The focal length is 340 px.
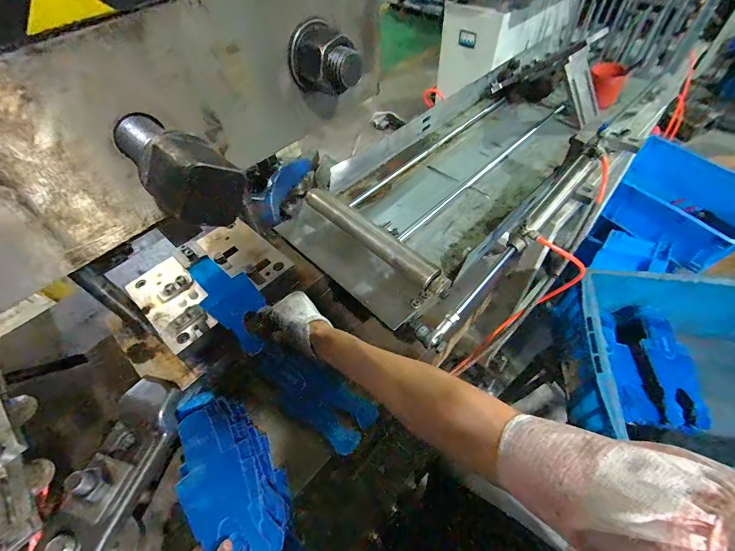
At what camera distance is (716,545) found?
0.17 m

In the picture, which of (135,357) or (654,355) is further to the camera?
(654,355)

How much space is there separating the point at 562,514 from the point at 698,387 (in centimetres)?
59.3

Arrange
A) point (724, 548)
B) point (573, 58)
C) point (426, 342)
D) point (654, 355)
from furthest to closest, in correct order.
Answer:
point (573, 58) > point (654, 355) > point (426, 342) > point (724, 548)

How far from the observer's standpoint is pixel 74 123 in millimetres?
169

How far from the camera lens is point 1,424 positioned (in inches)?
12.23

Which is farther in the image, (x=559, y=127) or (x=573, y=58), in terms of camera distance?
(x=559, y=127)

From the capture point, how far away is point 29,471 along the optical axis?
1.034 ft

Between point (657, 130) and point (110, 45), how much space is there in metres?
2.49

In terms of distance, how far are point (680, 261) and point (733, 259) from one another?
571 millimetres

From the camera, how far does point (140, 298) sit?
48.9 centimetres

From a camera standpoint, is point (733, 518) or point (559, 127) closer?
point (733, 518)

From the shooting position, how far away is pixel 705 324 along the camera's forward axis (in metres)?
0.63

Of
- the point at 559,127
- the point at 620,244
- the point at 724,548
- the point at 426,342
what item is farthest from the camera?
the point at 620,244

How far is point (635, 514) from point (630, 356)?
1.711 ft

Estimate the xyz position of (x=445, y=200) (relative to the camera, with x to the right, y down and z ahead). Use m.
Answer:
(0.152, -0.146, 0.666)

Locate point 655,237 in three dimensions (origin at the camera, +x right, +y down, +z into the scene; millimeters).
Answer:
(1024, -136, 1219)

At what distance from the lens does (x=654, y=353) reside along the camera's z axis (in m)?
0.60

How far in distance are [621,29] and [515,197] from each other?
151.0 centimetres

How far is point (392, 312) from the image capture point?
0.49 meters

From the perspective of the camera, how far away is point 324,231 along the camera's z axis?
0.59 metres

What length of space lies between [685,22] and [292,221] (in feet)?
5.90

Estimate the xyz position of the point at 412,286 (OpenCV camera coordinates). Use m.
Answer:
(0.069, 0.016, 0.519)
